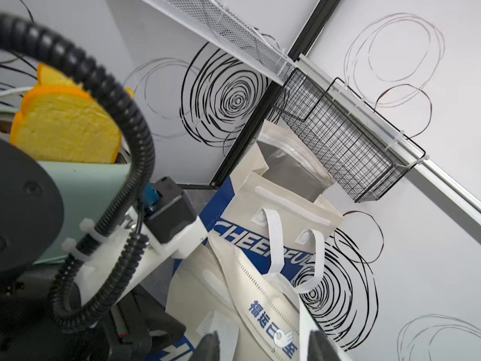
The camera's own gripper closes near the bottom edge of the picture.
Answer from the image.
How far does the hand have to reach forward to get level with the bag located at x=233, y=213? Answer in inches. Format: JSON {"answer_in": 10.4}
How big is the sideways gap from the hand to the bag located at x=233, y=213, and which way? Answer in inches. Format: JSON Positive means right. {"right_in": -1.8}
